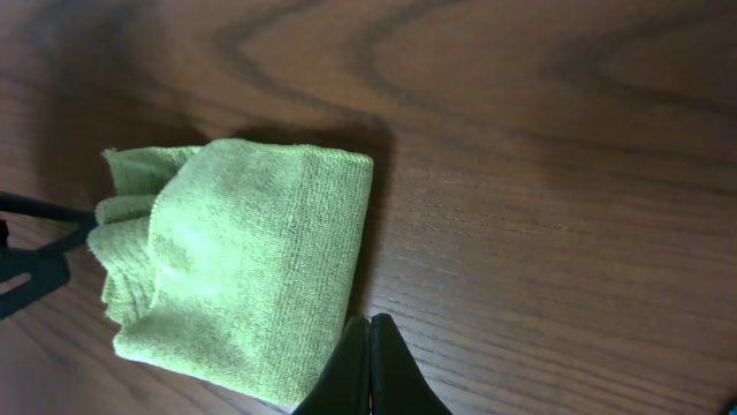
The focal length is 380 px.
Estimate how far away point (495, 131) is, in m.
0.181
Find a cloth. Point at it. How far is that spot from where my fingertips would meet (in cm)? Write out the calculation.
Where the fingertips would meet: pixel (364, 343), depth ≈ 9.5 cm
Cloth: pixel (241, 265), depth ≈ 18.7 cm
Ahead = object depth − fingertip depth = 18.7 − 9.5 = 9.2 cm
Right of the fingertips ≈ -6.2 cm
Down from the fingertips ≈ -0.5 cm
Distance = √(ahead² + right² + down²) = √(9.2² + (-6.2)² + (-0.5)²) = 11.1 cm
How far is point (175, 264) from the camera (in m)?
0.203
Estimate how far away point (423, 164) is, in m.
0.193
